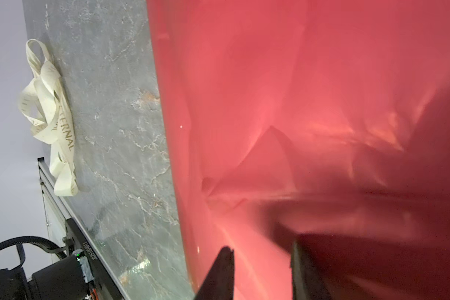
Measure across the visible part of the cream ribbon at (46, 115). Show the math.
Physical size ~ 22.1 cm
Opposite edges: (26, 44), (69, 195)
Apparent size = sqrt((69 - 26)**2 + (195 - 44)**2) = 157 px
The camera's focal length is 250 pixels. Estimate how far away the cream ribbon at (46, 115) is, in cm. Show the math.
Distance = focal length * physical size / apparent size = 250 * 22.1 / 157 = 35.2 cm
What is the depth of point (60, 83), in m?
0.35
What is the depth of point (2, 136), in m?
0.51
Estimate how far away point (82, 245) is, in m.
0.38
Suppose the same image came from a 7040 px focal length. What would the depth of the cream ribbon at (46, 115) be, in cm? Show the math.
Distance = focal length * physical size / apparent size = 7040 * 22.1 / 157 = 991.0 cm
